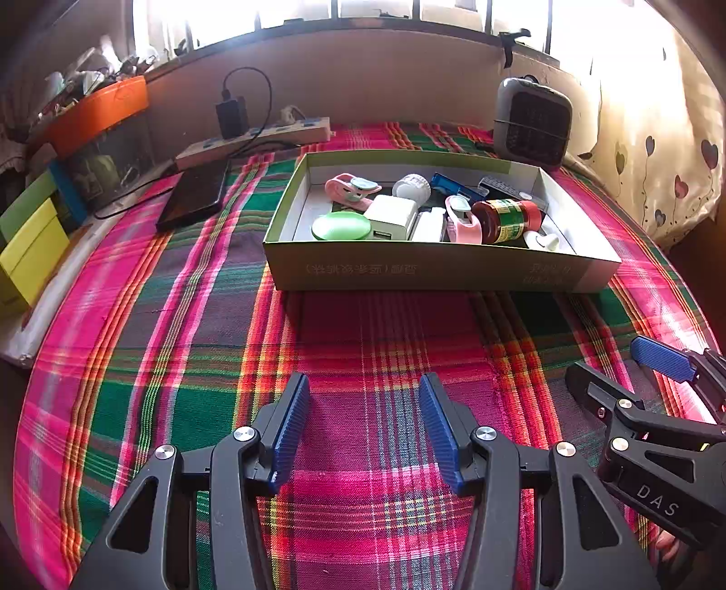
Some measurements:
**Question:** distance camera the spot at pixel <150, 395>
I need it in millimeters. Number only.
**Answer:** 119

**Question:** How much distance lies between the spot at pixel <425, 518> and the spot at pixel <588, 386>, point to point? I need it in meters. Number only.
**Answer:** 0.100

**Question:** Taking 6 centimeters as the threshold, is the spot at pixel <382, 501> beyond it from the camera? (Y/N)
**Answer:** Y

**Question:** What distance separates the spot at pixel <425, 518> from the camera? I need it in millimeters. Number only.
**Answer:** 88

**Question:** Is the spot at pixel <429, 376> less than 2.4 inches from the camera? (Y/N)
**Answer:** N

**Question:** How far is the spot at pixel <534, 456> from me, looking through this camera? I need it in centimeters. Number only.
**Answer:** 6.4

